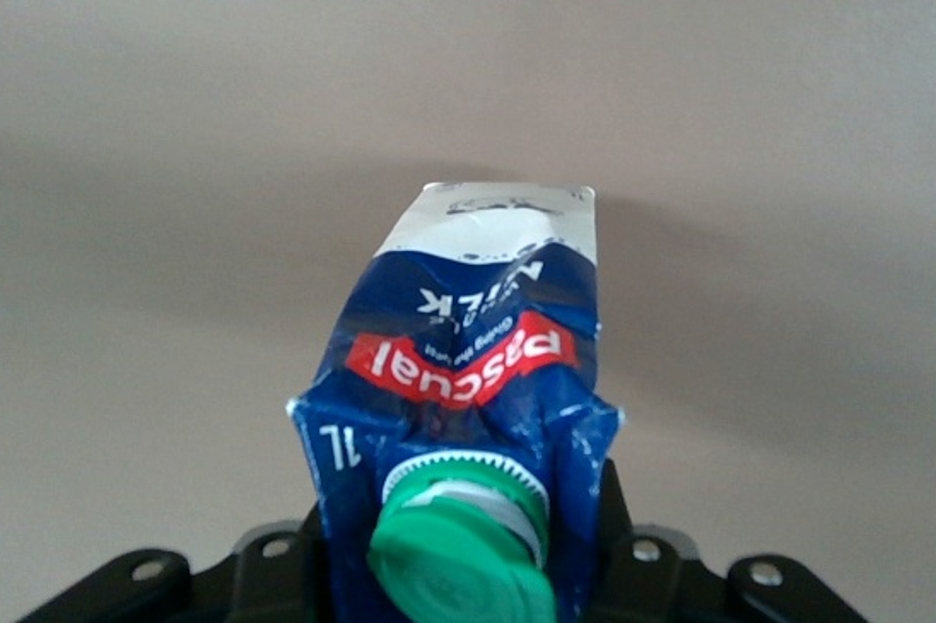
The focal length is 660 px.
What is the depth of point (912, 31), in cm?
32.3
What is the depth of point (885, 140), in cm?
33.9
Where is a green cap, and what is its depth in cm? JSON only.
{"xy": [460, 541], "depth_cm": 10.9}
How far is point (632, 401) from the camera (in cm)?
39.4
